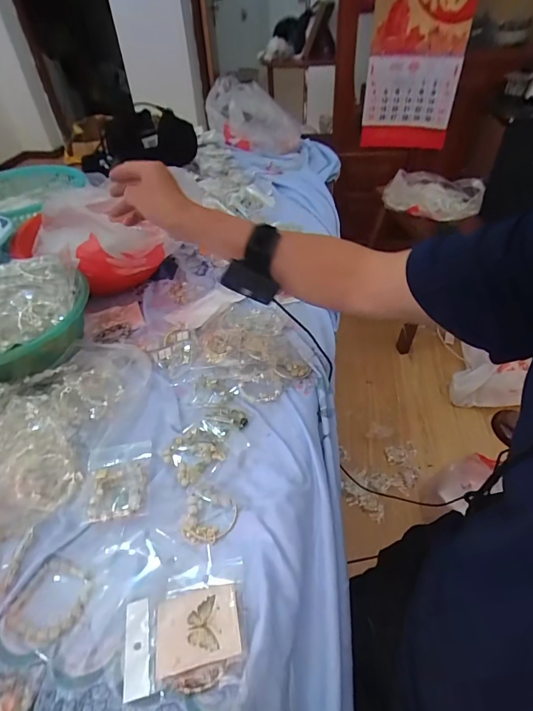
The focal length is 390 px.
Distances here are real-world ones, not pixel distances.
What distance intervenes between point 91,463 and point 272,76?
8.303ft

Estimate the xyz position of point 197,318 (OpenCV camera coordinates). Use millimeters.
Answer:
(-112, -60, 635)

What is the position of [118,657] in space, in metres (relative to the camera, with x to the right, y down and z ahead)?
(-0.122, 0.249, 0.321)

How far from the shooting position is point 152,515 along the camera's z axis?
39.9cm

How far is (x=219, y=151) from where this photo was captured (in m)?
1.233

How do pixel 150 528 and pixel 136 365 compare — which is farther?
pixel 136 365

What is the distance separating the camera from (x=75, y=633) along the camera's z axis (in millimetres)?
334

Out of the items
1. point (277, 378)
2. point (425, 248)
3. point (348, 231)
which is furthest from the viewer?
point (348, 231)

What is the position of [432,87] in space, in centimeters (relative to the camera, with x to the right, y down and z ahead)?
(68.7, -111.3, 161.4)

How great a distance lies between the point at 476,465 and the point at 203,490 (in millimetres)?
902

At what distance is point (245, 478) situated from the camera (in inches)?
16.96

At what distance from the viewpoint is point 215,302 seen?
651 mm

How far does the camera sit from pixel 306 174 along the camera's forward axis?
3.599 ft

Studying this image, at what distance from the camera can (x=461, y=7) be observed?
1399mm

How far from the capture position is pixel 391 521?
107.4cm

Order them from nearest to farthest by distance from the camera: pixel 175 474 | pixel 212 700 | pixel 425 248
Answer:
pixel 212 700
pixel 425 248
pixel 175 474

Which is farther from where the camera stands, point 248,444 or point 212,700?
point 248,444

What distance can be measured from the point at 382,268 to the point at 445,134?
1.633m

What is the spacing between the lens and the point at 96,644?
32.6 centimetres

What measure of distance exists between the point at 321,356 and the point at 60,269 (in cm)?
41.0

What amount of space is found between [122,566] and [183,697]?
11.8cm

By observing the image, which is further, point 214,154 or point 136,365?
point 214,154

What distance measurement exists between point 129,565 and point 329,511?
0.212 metres
